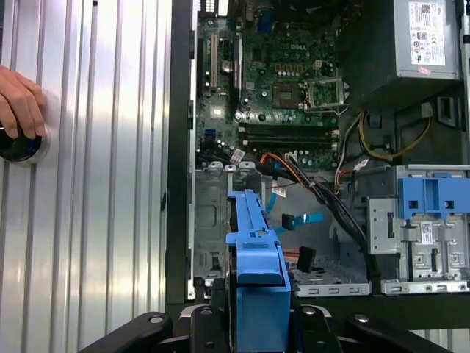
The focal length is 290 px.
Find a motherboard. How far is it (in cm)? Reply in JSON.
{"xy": [272, 95], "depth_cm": 46.8}
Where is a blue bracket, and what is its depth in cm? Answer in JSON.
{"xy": [263, 286], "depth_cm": 11.5}
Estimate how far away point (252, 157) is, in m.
0.455
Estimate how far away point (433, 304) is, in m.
0.309
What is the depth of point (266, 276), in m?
0.114
